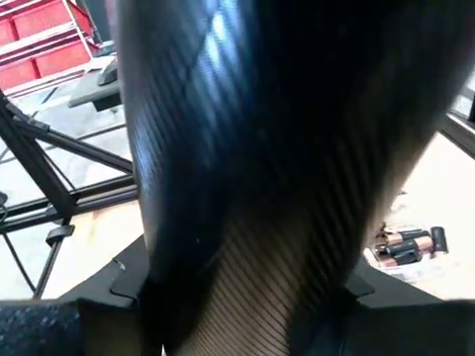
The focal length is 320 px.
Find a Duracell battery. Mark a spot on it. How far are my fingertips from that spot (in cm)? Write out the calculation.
Where the fingertips would meet: pixel (225, 232), depth ~ 10.9 cm
Duracell battery: pixel (421, 243), depth ~ 38.9 cm
Ahead = object depth - fingertip depth = 38.9 - 10.9 = 28.0 cm
Right of the fingertips ~ 26.8 cm
Down from the fingertips ~ 6.3 cm
Straight-line distance = sqrt(ahead**2 + right**2 + down**2) = sqrt(28.0**2 + 26.8**2 + 6.3**2) = 39.3 cm
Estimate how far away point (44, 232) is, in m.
0.700
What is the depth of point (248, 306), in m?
0.064
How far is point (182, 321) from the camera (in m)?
0.074
